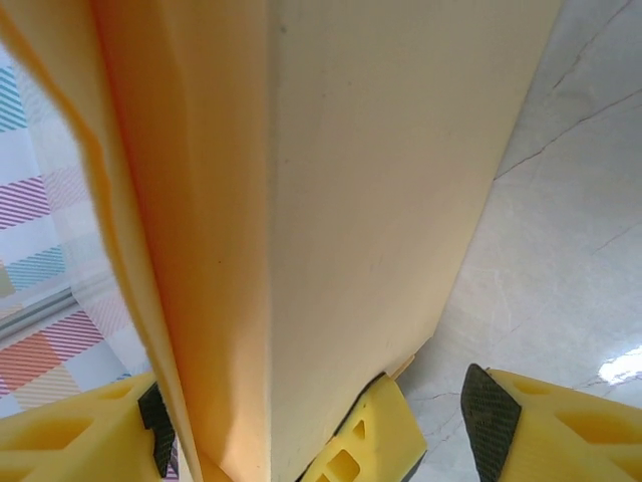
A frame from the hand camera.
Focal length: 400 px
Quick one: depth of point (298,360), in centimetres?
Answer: The range from the camera to point (298,360) is 8.8 centimetres.
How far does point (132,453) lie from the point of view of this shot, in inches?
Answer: The estimated depth of point (132,453) from the camera is 2.8 inches.
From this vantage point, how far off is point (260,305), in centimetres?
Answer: The camera sees point (260,305) at a depth of 7.0 centimetres.
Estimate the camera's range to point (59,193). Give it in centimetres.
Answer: Seen from the camera, point (59,193) lies at a depth of 52.0 centimetres.
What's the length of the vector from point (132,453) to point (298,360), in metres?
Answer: The real-world distance between point (132,453) and point (298,360) is approximately 0.036 metres.
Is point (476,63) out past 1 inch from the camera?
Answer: yes
